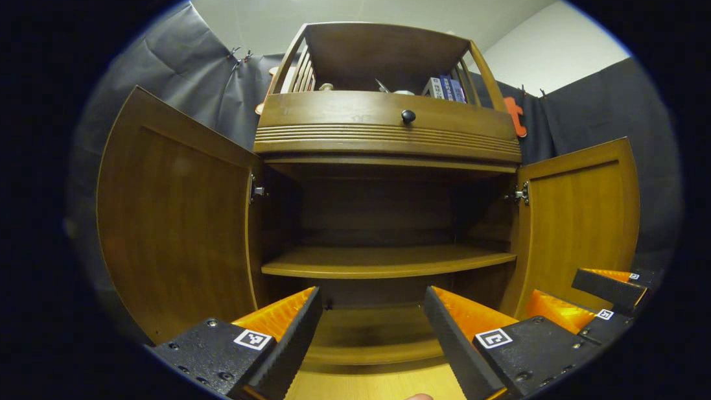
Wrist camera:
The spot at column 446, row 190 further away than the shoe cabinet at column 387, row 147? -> Yes.
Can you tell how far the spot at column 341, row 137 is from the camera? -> About 11.8 inches.
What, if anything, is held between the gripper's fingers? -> Nothing
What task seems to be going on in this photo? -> The gripper seems to be opening or closing a cabinet, or reaching into it.
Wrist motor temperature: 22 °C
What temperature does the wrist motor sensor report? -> The wrist motor sensor reports 22 °C.
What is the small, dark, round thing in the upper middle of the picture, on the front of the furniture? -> A drawer knob
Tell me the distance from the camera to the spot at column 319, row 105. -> About 12.1 inches.
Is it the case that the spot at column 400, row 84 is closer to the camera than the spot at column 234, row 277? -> No.
